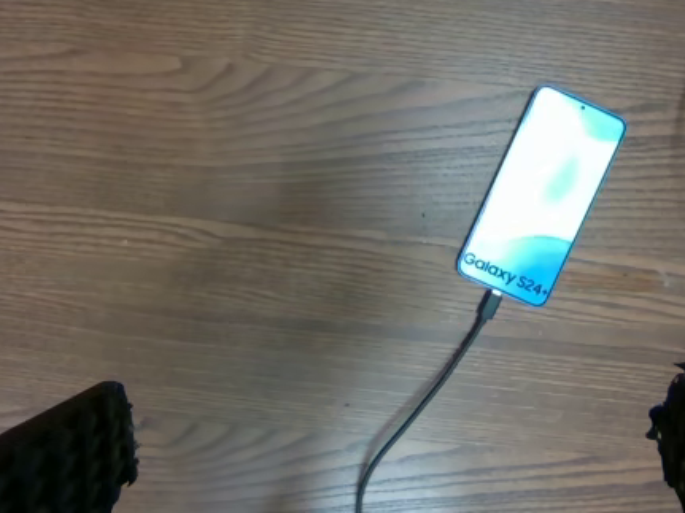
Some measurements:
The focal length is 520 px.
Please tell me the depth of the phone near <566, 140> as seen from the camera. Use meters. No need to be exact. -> 0.39 m or so.
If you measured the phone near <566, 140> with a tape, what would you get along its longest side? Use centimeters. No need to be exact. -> About 15 cm, I think.
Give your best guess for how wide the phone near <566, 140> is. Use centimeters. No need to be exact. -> Maybe 7 cm.
